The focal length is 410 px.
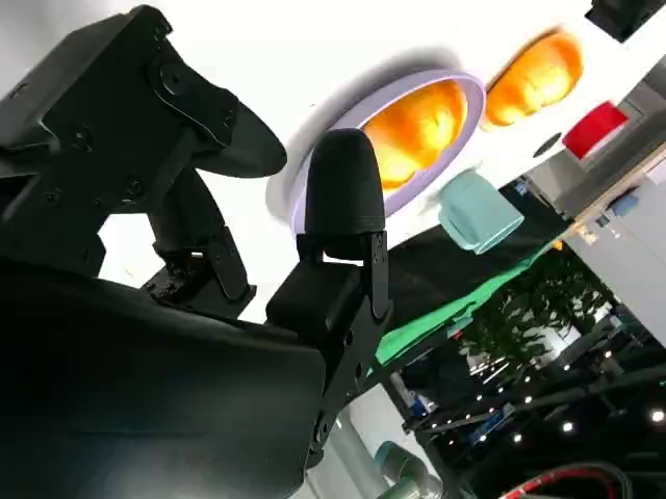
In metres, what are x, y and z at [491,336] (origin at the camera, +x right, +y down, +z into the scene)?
(1.529, 0.801, 3.929)

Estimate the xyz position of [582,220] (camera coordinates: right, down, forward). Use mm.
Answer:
(1134, -150, 1844)

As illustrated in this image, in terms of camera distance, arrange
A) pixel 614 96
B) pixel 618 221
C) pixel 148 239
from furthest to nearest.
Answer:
pixel 618 221
pixel 614 96
pixel 148 239

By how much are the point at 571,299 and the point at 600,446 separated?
1.416 meters

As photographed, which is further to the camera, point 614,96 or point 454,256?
point 454,256

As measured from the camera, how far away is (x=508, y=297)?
379.0 cm

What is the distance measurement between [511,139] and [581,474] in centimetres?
374.2

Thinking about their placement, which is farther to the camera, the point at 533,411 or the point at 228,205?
the point at 533,411

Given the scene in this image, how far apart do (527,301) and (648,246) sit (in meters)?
1.661

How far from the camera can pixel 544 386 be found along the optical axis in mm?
4068

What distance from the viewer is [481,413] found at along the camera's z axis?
13.344ft

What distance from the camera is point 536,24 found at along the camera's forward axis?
33.4 centimetres

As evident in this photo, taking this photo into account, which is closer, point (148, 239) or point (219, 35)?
point (219, 35)

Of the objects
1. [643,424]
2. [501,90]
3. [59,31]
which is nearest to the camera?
[59,31]

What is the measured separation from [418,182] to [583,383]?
4375 mm

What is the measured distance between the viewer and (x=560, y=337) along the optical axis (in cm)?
385.2

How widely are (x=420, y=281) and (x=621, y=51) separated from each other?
477 millimetres

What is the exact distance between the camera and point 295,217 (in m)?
0.309

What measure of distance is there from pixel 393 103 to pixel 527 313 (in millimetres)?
3951

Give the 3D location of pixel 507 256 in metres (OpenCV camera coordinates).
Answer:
(0.430, 0.006, 1.007)

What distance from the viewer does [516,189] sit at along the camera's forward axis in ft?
3.836

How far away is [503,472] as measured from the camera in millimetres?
4041

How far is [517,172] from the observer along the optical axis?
2.402 feet
